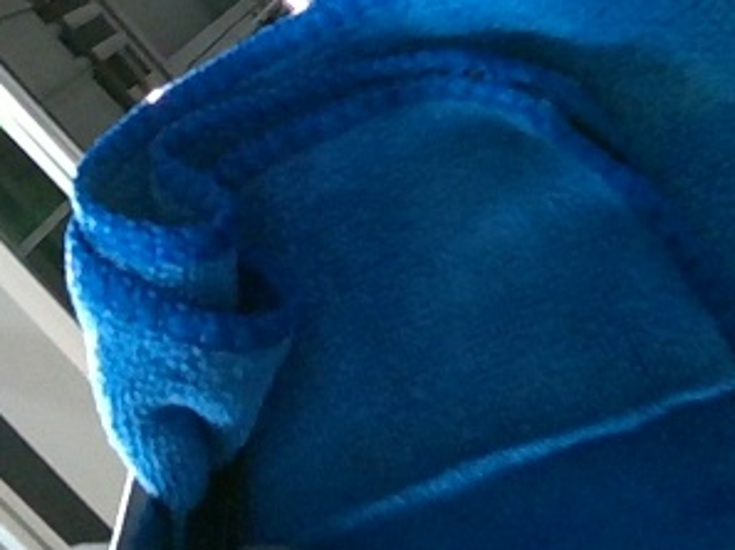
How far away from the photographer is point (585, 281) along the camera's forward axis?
168mm

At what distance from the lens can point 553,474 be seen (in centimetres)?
16.8

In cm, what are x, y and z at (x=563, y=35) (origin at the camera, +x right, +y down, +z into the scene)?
(3.2, -3.9, 15.7)

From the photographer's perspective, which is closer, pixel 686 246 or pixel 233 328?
pixel 233 328

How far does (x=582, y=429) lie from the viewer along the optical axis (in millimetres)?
171

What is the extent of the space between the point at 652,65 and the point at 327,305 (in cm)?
6.6

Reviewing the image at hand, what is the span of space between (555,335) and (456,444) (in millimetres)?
25

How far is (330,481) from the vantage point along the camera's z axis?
0.534 ft

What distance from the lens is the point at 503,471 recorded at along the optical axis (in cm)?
16.9

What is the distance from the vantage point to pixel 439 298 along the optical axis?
165 mm

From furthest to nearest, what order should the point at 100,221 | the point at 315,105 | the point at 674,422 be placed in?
the point at 674,422
the point at 315,105
the point at 100,221

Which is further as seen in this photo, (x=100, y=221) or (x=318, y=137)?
(x=318, y=137)

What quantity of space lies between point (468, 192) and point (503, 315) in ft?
0.072

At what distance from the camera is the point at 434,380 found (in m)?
0.166

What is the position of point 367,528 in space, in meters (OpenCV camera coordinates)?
(-0.001, 0.041, 0.163)

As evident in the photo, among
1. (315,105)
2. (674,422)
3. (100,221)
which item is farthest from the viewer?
(674,422)

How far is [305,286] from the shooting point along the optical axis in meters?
0.159

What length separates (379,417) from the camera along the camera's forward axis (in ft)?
0.539

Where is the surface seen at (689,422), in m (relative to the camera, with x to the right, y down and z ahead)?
(0.054, 0.024, 0.173)

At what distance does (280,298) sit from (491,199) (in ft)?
0.129

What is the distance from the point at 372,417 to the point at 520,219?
0.041 metres
